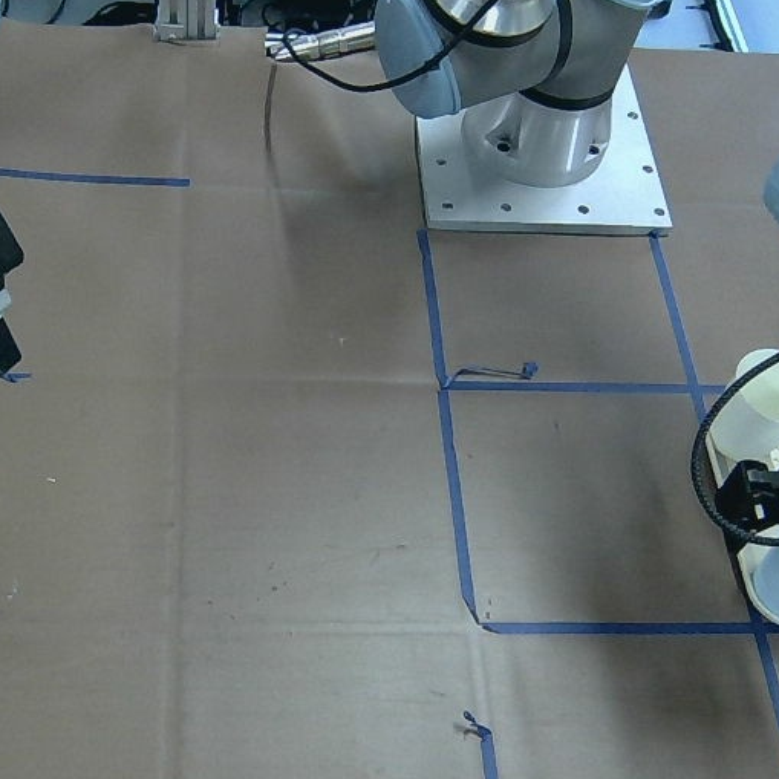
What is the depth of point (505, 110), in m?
1.065
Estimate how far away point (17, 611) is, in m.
0.855
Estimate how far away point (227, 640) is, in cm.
85.2
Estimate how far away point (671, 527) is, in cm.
92.0
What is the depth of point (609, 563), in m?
0.902
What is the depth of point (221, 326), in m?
1.002
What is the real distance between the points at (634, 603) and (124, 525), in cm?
42.9
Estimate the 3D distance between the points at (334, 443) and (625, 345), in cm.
30.7
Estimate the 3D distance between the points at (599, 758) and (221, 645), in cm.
30.4
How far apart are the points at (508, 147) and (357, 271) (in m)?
0.213
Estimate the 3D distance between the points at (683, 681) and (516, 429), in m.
0.257
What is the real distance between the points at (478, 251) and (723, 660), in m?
0.453
